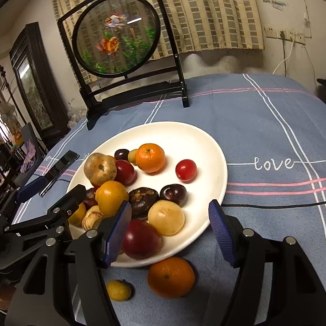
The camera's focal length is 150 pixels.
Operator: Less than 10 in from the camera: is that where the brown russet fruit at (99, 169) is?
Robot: yes
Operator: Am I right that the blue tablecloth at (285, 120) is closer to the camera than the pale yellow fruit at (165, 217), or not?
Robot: no
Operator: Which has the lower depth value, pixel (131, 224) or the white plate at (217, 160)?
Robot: pixel (131, 224)
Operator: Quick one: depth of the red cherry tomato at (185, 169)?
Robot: 7.7 in
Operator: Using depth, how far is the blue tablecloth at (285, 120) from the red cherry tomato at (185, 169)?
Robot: 9.4 in
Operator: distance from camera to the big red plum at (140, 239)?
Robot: 4.9 in
